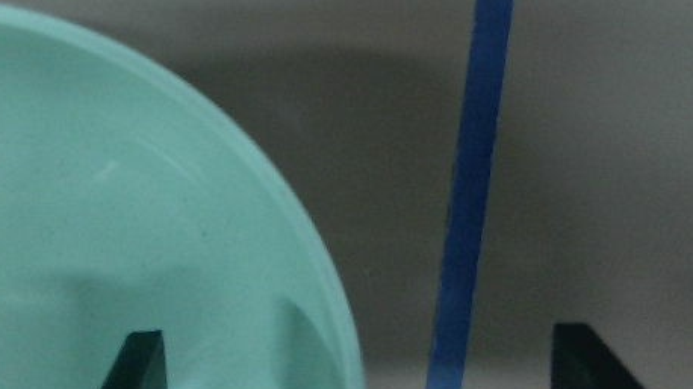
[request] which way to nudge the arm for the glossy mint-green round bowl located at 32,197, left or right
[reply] left
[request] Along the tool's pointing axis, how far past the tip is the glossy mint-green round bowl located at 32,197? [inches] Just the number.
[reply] 0.9
